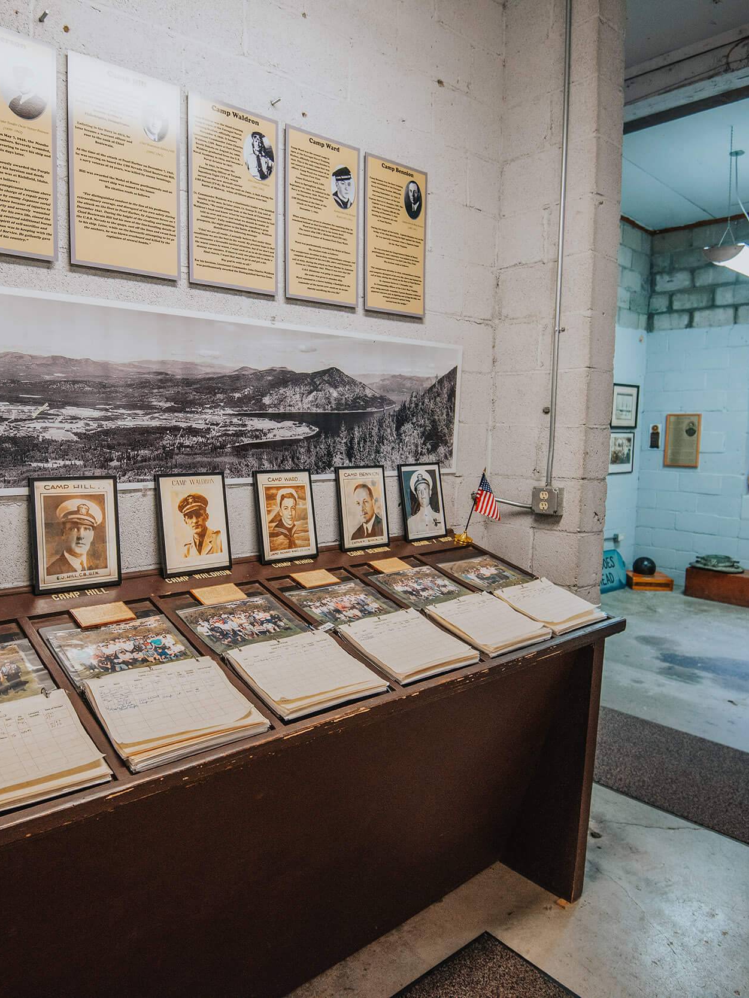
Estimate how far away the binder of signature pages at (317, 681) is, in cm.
139.4
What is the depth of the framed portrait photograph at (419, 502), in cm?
236.9
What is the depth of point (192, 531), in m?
1.819
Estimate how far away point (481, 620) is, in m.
1.776
